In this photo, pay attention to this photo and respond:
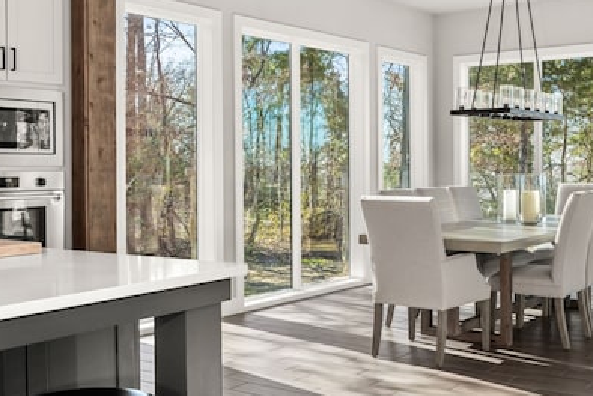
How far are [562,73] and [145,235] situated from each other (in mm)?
4386

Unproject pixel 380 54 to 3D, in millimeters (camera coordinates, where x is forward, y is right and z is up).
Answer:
(7445, 806, 1382)

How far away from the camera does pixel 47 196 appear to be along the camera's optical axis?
4.18 m

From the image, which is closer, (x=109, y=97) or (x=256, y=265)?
(x=109, y=97)

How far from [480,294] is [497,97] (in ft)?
4.93

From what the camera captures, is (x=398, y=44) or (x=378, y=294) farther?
(x=398, y=44)

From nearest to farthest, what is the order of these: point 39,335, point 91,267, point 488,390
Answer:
point 39,335 → point 91,267 → point 488,390

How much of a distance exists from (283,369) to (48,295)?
2694 millimetres

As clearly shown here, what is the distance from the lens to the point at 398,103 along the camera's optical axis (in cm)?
790

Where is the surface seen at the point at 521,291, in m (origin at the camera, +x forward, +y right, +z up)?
(4.71, 1.38, -0.58)

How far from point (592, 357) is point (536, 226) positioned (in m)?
1.25

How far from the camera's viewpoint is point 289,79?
21.4 feet

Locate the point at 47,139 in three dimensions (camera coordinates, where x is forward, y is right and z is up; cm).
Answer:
(422, -130, 31)

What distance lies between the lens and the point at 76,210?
172 inches

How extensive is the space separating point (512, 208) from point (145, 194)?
2.64m

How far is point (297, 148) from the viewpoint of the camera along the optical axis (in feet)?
21.7

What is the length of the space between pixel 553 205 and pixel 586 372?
372cm

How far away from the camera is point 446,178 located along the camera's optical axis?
826 centimetres

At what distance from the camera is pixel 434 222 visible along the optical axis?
13.6ft

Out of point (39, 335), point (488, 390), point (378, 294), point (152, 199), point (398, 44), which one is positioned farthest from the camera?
point (398, 44)

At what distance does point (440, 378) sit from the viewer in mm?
4046

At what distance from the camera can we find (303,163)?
6.75 meters
